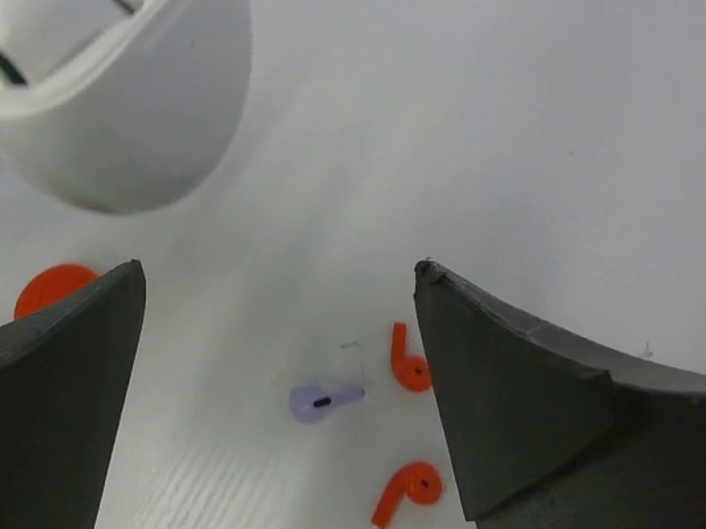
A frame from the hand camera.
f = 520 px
You're trying to reach the purple earbud. Move left or right?
=> right
